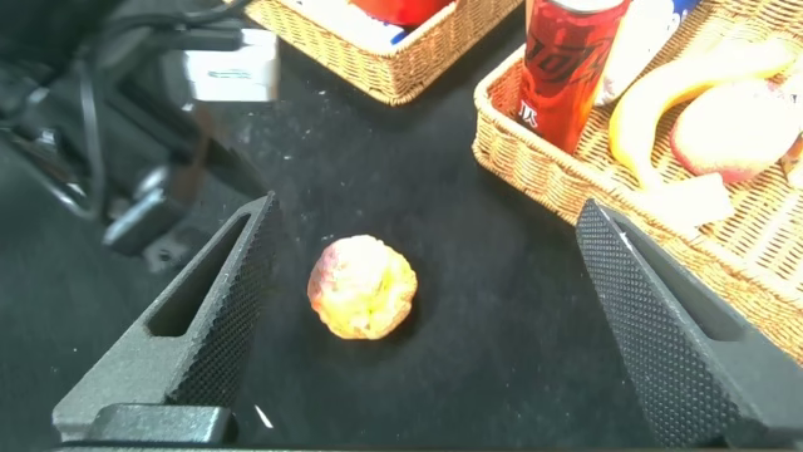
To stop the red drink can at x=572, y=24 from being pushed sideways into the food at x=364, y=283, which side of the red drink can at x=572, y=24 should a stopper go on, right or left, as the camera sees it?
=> left
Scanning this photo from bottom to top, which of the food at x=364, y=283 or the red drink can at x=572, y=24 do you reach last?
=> the red drink can
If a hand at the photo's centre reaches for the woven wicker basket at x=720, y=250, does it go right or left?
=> right
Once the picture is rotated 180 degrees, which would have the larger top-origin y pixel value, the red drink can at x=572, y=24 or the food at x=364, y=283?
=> the red drink can
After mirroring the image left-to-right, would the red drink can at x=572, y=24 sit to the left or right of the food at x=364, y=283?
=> left
